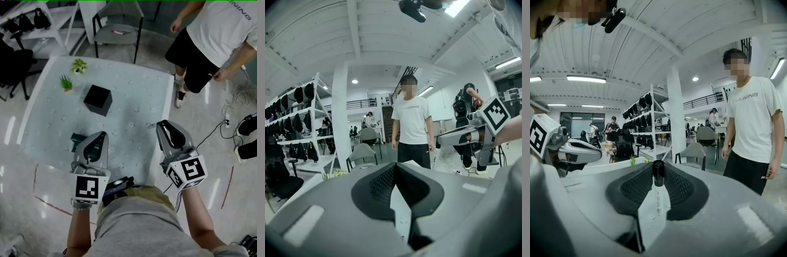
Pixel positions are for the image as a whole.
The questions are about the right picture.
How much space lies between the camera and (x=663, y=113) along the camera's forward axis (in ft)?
5.14

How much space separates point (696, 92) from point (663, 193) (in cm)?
730.0

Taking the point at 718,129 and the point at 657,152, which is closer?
the point at 657,152

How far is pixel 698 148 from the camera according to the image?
1.23 meters

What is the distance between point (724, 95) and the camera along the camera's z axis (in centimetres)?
231.9

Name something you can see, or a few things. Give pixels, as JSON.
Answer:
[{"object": "upright pen", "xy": [657, 198]}]

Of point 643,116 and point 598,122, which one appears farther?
point 598,122

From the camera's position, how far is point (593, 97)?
289.0cm

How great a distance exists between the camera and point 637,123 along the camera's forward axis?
69.28 inches

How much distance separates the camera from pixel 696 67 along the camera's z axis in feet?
12.87

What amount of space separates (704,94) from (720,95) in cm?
126.3

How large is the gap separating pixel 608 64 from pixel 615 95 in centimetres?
190.8

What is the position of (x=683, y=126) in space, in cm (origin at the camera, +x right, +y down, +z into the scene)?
(52.4, -3.6, 155.7)

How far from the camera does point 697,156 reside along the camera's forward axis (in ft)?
3.80

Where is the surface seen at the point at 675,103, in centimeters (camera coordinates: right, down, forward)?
(34.9, -52.6, 150.9)

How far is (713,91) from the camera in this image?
4893mm

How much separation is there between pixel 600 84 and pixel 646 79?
174.6cm

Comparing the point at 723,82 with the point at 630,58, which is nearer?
the point at 630,58
